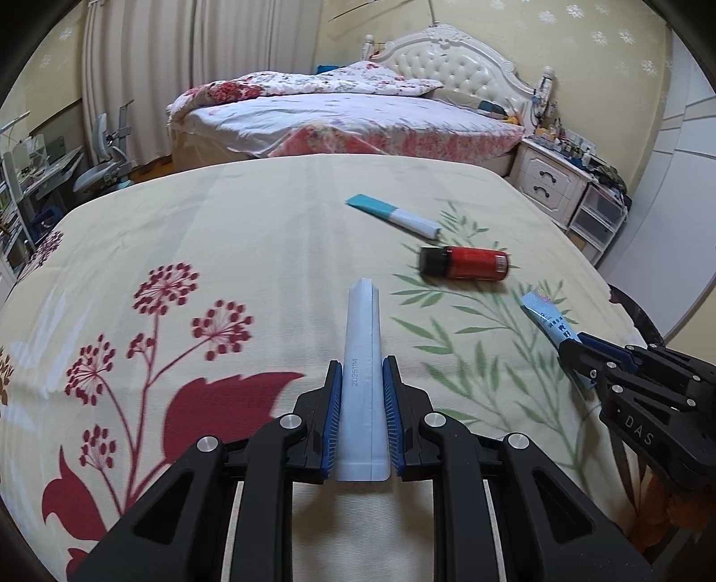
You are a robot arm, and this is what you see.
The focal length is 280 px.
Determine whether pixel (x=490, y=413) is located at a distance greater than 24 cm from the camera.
No

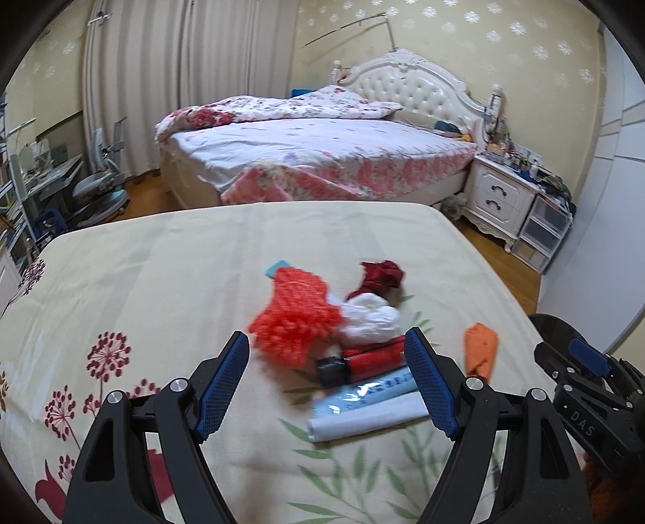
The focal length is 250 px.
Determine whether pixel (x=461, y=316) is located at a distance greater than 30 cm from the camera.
No

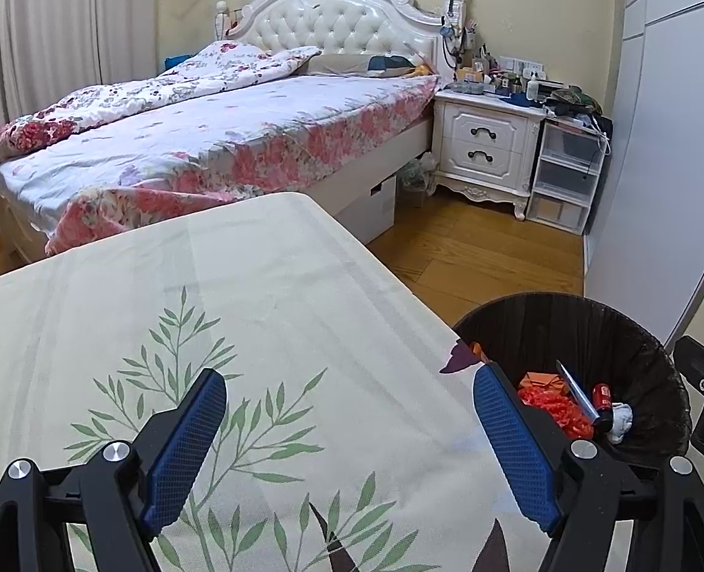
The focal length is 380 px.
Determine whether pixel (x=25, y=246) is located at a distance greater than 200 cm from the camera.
No

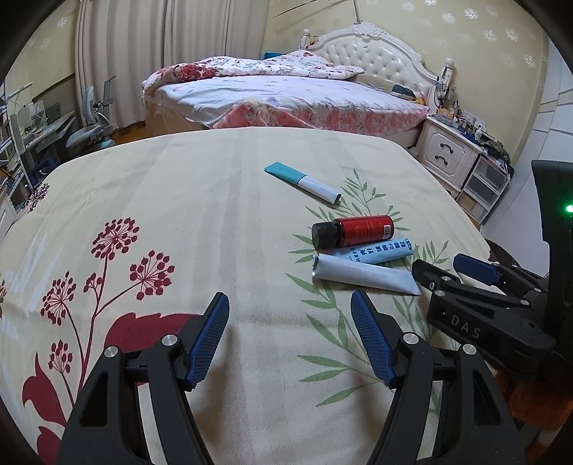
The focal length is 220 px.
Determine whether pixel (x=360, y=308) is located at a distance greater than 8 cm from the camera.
Yes

